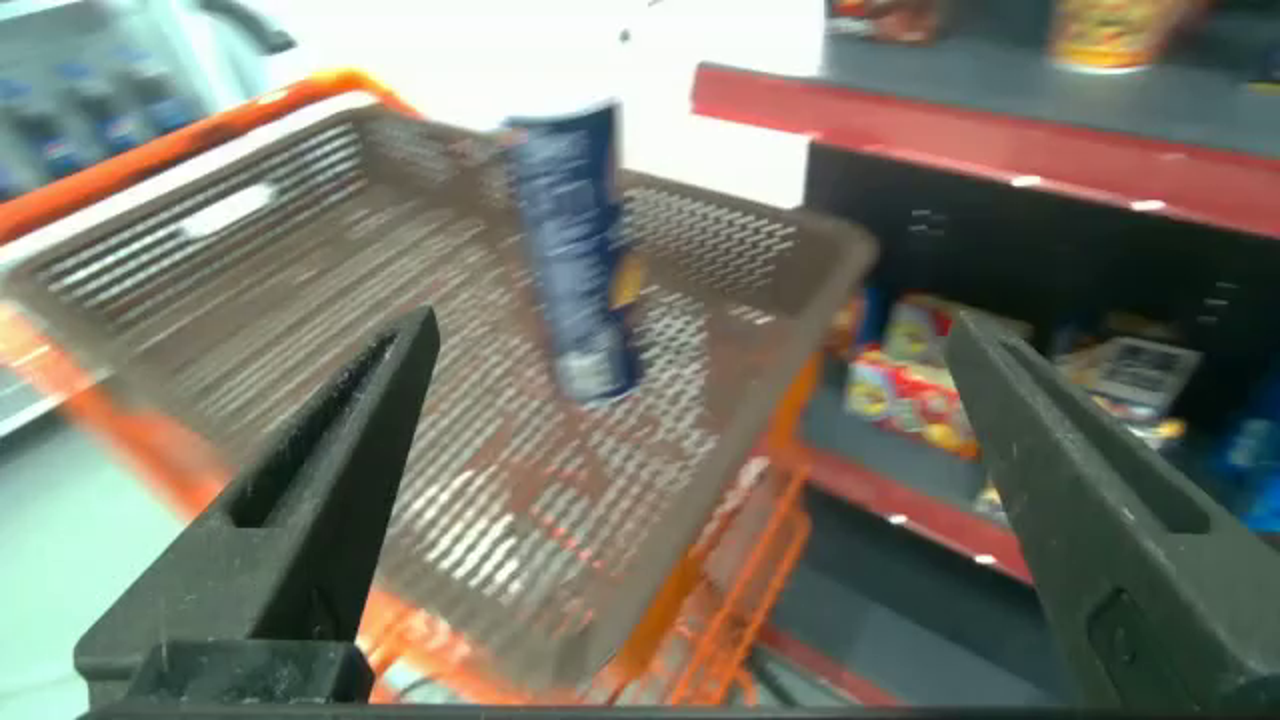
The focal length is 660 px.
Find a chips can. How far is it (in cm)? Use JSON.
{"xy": [577, 253], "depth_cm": 36.6}
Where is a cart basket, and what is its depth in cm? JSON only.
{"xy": [181, 221], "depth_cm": 55.5}
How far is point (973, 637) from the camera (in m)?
0.942
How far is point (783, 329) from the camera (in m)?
0.508
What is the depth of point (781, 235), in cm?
48.5
